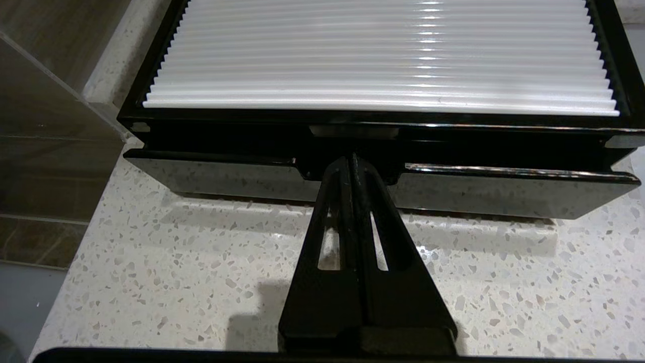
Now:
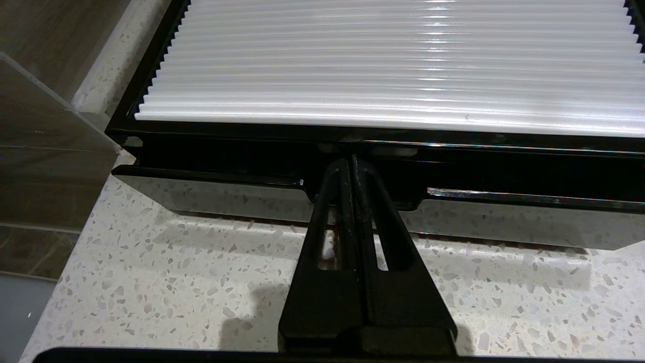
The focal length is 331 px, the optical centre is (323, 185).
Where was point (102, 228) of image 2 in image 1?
[112, 210]
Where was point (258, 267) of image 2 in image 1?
[257, 243]
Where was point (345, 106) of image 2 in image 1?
[332, 92]
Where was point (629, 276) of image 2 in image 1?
[590, 243]
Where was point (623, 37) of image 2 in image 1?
[580, 27]
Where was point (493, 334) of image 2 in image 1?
[468, 296]
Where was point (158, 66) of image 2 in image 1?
[162, 59]
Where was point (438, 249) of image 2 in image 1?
[420, 223]
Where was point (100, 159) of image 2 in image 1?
[107, 148]
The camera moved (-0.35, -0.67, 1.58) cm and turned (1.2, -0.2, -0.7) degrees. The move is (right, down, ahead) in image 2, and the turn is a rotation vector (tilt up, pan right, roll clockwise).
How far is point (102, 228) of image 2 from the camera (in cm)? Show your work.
Match in image 1: (112, 210)
Lens distortion: small
Corrected for the turn = (112, 210) rotated by (-1.2, 0.2, 0.7) degrees = (113, 214)
Disparity in y = 214 - 228 = -14 px
Pixels from centre = 214 - 185 = 29 px
Depth = (focal length × move down - pixels from centre × move ahead) / disparity = (331 × (-0.67) - 29 × 1.58) / (-14) = (-221.77 - 45.82) / (-14) = -267.59 / (-14) = 19.1 cm
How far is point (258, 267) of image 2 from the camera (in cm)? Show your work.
Match in image 1: (257, 243)
Lens distortion: small
Corrected for the turn = (257, 243) rotated by (-1.2, 0.2, 0.7) degrees = (257, 249)
Disparity in y = 249 - 267 = -18 px
Pixels from centre = 249 - 185 = 64 px
Depth = (focal length × move down - pixels from centre × move ahead) / disparity = (331 × (-0.67) - 64 × 1.58) / (-18) = (-221.77 - 101.12) / (-18) = -322.89 / (-18) = 17.9 cm
